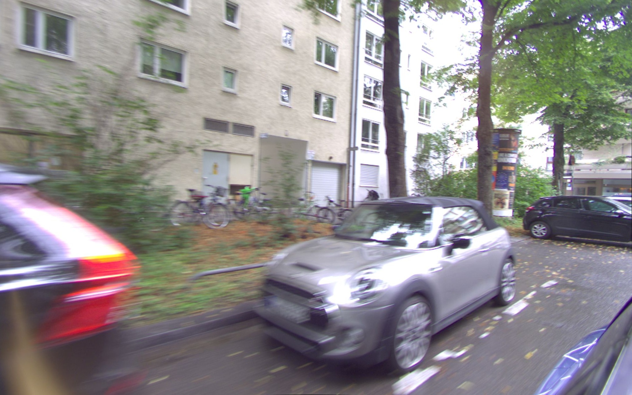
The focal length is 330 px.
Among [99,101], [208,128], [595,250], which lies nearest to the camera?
[99,101]

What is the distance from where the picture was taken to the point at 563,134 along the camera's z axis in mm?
19910

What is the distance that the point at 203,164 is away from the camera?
13694 mm

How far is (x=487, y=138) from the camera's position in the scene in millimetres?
12490

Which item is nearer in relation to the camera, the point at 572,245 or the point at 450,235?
the point at 450,235

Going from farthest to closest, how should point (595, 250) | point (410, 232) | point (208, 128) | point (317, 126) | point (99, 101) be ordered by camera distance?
point (317, 126) > point (208, 128) > point (595, 250) > point (99, 101) > point (410, 232)

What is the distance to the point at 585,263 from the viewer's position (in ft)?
22.6

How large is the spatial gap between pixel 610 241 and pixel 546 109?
1401 cm

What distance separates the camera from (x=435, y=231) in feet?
14.3

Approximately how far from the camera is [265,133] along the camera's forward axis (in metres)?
15.0

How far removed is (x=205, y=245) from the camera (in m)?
6.67

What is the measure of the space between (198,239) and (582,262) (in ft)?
27.4

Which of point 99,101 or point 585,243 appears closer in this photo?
point 99,101

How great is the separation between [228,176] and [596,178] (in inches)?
1271

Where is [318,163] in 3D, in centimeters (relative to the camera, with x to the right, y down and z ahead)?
(36, -164, 1847)

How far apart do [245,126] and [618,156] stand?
29.1 meters

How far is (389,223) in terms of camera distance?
5022mm

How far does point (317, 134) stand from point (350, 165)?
3052 mm

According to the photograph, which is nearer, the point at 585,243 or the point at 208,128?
the point at 585,243

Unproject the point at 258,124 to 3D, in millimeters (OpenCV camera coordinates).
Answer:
(-2477, -3121, 15294)

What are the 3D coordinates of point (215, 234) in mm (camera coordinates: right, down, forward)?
(-2291, 936, 7792)

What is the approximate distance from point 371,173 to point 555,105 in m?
10.9

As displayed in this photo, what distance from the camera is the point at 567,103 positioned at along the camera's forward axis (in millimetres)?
20662
